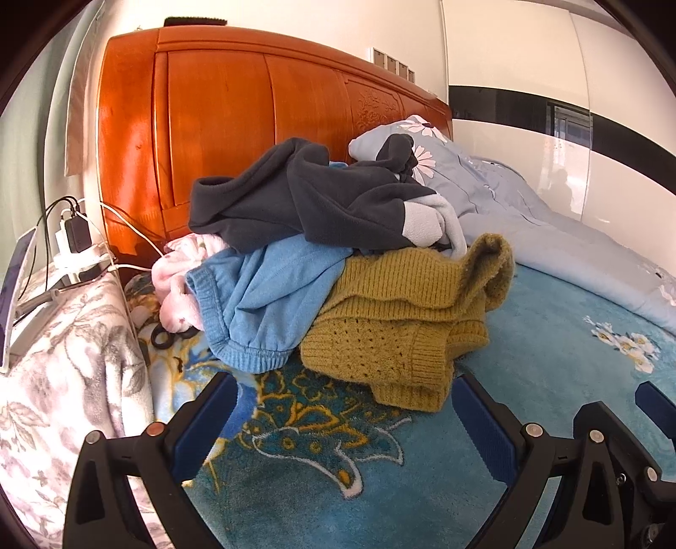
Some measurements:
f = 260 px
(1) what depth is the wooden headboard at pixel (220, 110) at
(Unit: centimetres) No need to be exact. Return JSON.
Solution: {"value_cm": 42}
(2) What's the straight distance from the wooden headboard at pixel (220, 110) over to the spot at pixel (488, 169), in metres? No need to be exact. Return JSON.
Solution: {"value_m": 0.96}
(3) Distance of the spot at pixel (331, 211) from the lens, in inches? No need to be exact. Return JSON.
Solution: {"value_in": 10}
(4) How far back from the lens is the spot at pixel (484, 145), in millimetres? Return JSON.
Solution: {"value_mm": 1402}
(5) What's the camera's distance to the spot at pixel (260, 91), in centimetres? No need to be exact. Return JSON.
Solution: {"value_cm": 46}
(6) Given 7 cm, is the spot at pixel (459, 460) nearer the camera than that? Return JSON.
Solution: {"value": false}
